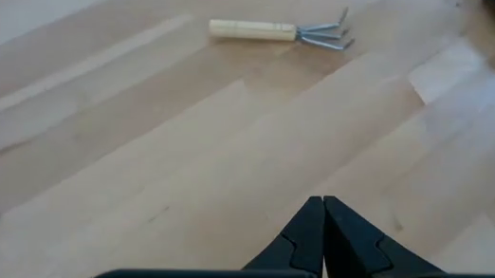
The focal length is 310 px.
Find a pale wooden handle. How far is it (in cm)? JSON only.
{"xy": [268, 30], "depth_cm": 33.8}
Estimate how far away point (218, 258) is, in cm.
29.9
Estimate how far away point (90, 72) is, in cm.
30.2
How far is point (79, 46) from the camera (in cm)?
30.4
